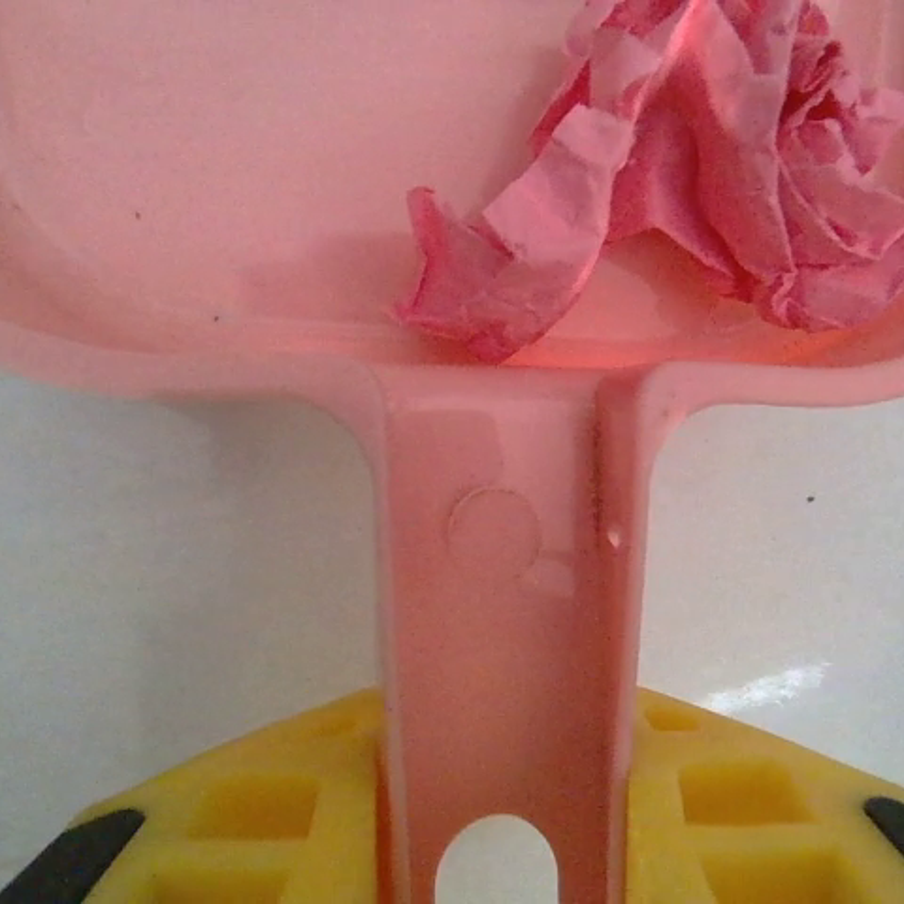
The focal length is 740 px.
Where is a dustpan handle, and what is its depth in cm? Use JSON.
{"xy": [513, 469], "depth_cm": 7.2}
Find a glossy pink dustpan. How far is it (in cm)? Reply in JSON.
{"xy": [144, 196], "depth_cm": 10.2}
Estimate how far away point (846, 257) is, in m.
0.100
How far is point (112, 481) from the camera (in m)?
0.104
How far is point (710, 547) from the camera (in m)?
0.124
